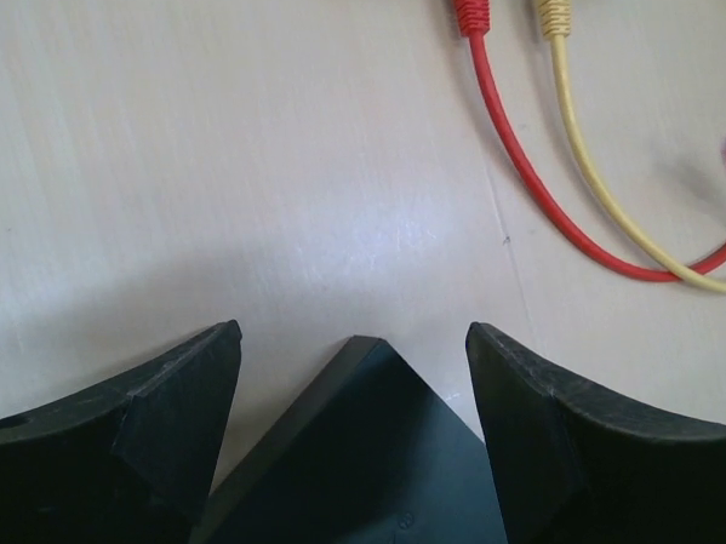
Of the point at 462,122 and the point at 133,59, the camera is closer to the point at 133,59.
Of the point at 424,494 and the point at 104,463, the camera is closer to the point at 104,463.
Of the point at 152,532 and the point at 186,23, the camera is closer to the point at 152,532.
